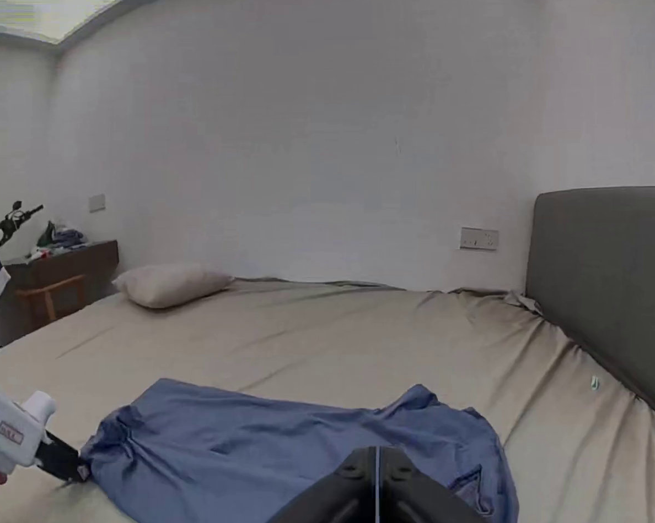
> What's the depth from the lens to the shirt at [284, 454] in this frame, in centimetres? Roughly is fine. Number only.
39
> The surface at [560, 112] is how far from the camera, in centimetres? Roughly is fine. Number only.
110
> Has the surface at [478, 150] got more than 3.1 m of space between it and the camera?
no
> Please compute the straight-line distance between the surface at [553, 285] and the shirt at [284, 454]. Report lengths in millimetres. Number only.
1097
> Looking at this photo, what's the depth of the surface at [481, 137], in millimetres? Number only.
1228
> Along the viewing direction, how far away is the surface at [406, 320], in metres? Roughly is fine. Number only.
0.96
